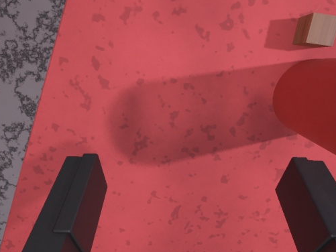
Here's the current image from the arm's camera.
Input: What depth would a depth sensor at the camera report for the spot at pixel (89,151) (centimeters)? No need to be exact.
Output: Approximately 22 cm
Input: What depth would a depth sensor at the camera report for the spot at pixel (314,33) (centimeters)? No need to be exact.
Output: Approximately 17 cm
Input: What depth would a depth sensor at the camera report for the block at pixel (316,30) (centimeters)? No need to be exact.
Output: Approximately 17 cm
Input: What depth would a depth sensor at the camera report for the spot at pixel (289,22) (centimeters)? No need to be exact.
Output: Approximately 19 cm
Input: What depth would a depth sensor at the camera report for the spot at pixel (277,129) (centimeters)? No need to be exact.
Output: Approximately 21 cm
